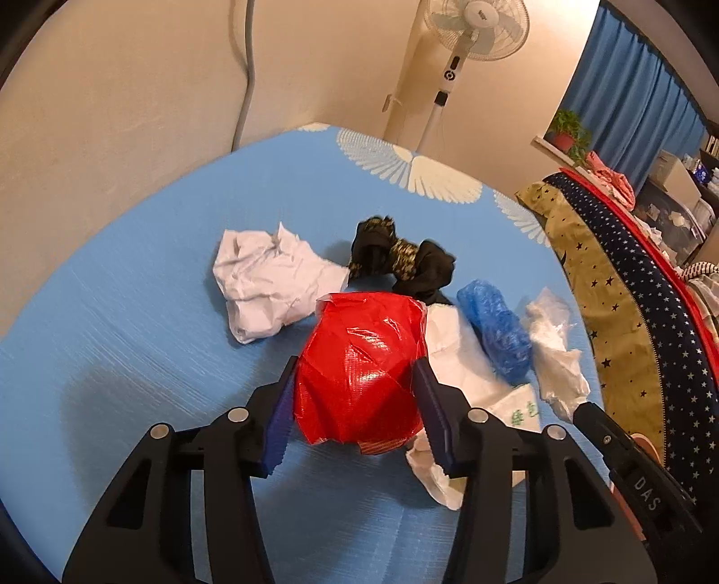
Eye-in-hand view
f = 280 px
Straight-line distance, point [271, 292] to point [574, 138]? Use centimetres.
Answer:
approx 190.3 cm
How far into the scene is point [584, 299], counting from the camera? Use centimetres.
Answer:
49.0 cm from the camera.
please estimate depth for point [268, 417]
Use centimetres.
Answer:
The depth is 7.6 cm.
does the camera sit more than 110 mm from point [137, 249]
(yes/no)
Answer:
yes
